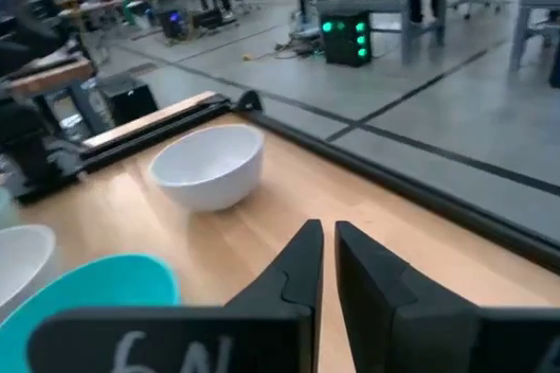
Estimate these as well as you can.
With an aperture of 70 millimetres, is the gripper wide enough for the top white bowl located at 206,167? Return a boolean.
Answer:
False
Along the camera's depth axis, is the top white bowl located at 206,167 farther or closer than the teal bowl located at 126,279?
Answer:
farther
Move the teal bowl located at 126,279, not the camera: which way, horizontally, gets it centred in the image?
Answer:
right
